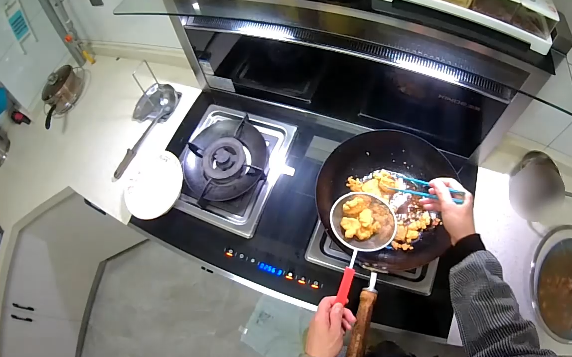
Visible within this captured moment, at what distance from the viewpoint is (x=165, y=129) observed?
3.011 ft

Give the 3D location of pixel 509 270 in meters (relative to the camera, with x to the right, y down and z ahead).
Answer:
(0.550, 0.245, 0.599)

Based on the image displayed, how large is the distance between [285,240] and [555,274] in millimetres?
696

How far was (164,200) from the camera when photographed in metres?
0.790

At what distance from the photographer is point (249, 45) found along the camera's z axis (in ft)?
3.281

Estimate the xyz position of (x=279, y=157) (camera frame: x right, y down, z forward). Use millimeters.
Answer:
(-19, -57, 834)

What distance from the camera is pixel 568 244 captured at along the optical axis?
20.20 inches

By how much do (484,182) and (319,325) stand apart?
59.9 cm

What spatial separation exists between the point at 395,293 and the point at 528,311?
396mm

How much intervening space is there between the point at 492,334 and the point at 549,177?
548 mm

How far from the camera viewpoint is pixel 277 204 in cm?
78.6

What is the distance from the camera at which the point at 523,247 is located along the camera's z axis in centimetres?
61.7

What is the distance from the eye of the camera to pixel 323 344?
1.440 feet

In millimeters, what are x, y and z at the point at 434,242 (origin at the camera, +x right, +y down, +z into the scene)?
(334, 150, 630)

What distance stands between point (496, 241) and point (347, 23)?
640 millimetres

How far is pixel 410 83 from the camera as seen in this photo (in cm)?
80.4

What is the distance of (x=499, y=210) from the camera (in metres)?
0.670

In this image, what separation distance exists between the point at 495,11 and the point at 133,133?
101.4cm
